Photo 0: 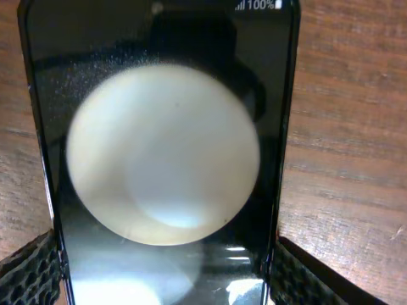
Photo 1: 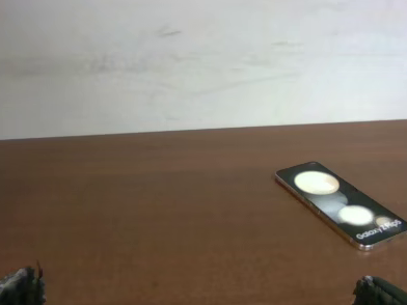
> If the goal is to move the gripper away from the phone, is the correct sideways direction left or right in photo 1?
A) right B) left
B
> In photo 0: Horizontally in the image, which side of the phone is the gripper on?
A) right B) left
A
